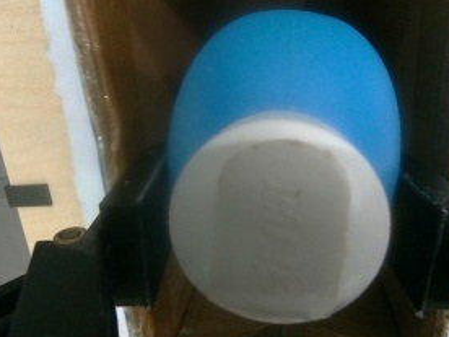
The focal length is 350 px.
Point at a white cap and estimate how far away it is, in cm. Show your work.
Location: (280, 209)
Edges: (207, 294), (354, 147)
Span in pixels = √((354 − 207)² + (294 − 147)²) = 208 px
Real span ≈ 4.2 cm
Distance from the camera = focal length × real span ÷ span in pixels = 350 × 4.2 ÷ 208 = 7.1 cm
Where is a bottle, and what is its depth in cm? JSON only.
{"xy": [285, 135], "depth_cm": 6.4}
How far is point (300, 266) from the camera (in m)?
0.070
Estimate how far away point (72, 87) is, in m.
0.277
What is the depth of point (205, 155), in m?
0.067
